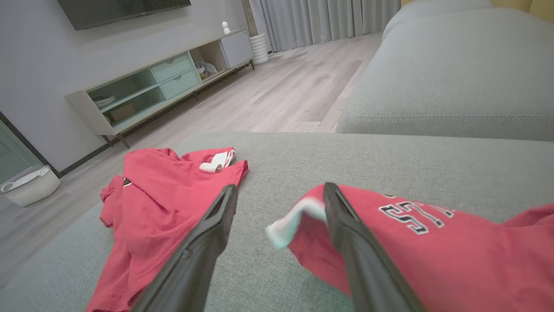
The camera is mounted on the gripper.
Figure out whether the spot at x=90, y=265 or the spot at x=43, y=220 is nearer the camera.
The spot at x=90, y=265
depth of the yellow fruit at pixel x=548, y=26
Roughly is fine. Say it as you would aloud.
Not visible
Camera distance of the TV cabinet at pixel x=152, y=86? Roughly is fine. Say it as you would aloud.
One hundred eighty-two centimetres
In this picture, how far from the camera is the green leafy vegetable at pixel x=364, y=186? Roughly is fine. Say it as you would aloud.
Not in view
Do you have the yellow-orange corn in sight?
No
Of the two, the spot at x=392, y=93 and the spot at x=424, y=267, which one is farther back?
The spot at x=392, y=93
